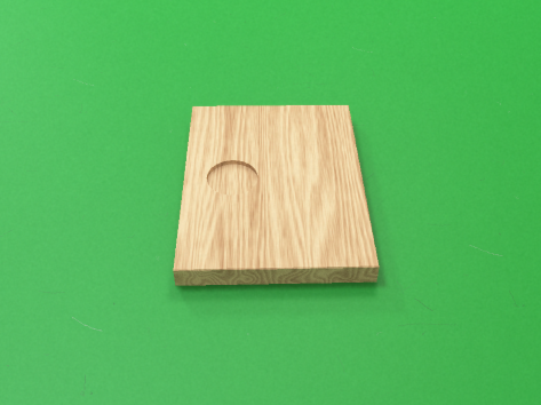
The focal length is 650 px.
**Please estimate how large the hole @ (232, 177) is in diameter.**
2.9cm

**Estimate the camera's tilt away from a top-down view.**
45 deg

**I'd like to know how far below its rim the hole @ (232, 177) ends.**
0.3cm

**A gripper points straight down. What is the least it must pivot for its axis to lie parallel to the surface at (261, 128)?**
90 deg

